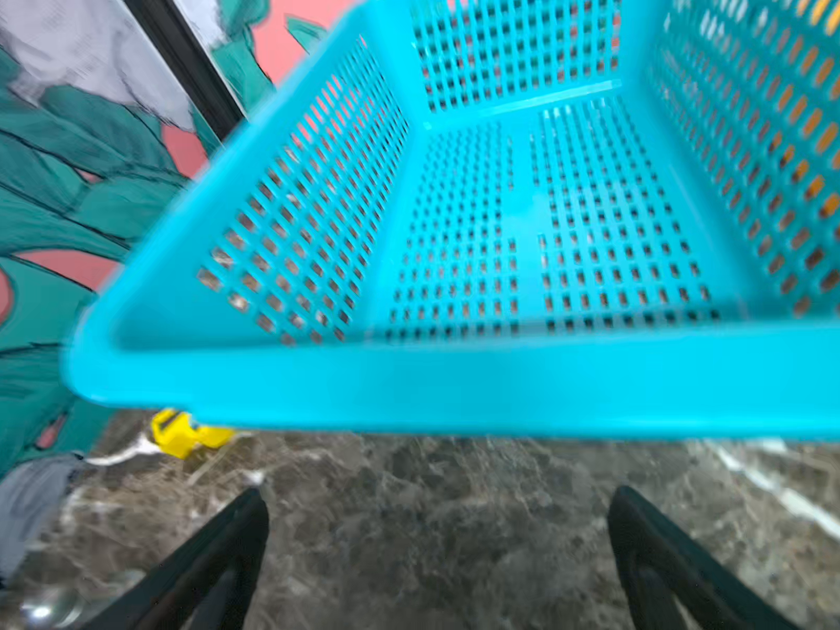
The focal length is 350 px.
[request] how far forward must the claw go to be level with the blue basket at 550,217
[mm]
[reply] 163 millimetres.
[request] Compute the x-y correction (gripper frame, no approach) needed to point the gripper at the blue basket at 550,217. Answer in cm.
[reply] Right: 7.4 centimetres, up: 3.3 centimetres.
